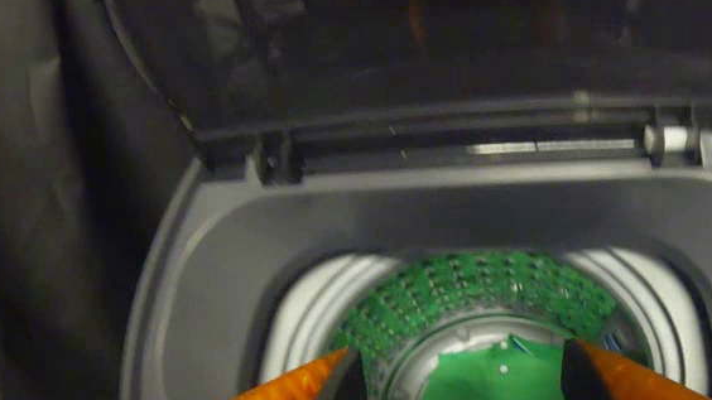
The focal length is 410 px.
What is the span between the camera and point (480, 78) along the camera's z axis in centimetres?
20.5

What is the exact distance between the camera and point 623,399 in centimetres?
8.5

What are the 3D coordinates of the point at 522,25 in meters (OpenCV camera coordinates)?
(0.079, -0.102, 0.176)

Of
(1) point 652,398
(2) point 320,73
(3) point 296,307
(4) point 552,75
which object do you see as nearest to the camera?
(1) point 652,398

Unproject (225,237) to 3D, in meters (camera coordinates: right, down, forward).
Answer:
(-0.084, 0.027, 0.248)

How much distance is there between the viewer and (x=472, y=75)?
205 millimetres

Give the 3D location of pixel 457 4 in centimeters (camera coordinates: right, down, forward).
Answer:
(4.5, -11.2, 17.7)

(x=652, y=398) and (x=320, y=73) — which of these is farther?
(x=320, y=73)

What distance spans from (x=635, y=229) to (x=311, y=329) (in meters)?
0.226

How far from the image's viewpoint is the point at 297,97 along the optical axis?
24.4 cm

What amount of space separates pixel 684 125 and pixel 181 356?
1.075 feet

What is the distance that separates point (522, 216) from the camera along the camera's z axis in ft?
0.747

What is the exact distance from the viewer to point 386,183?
0.234 m

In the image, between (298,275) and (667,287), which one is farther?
(298,275)

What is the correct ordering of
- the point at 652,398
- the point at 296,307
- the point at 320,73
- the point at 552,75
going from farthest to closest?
the point at 296,307
the point at 320,73
the point at 552,75
the point at 652,398

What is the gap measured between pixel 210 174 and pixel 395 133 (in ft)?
0.472

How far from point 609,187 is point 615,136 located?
3.6 cm

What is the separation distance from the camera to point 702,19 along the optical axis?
133mm

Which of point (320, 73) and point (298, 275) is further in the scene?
point (298, 275)

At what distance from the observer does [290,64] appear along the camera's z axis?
22.7 centimetres

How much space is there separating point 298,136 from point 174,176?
21.80 inches

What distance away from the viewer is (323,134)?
0.245 metres

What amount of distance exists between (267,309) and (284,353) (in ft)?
0.123
